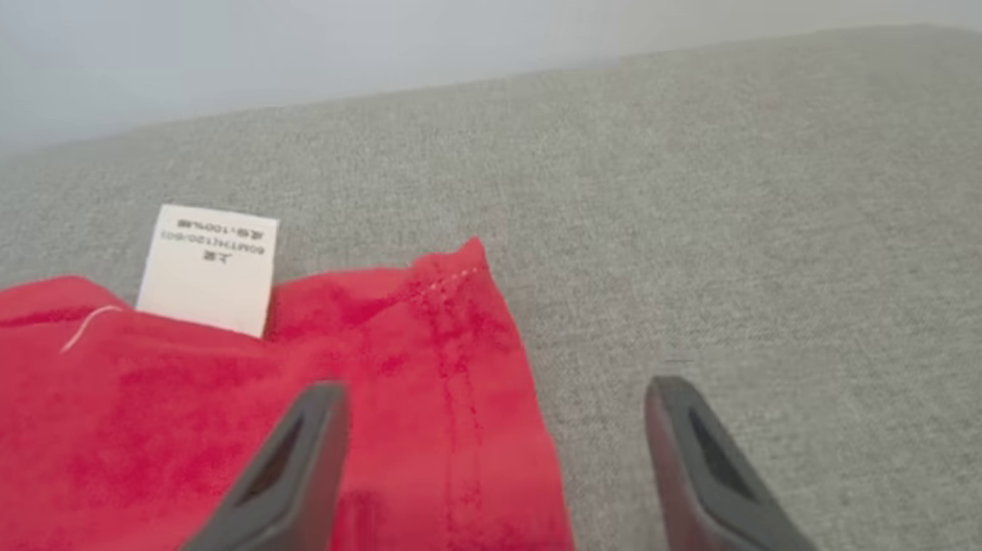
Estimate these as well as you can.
**How broad is the white label at (206,273)? Reply in plain English.**
Roughly 2.8 cm.

**the depth at the white label at (206,273)? Reply in plain English.**
Roughly 17.0 cm from the viewpoint.

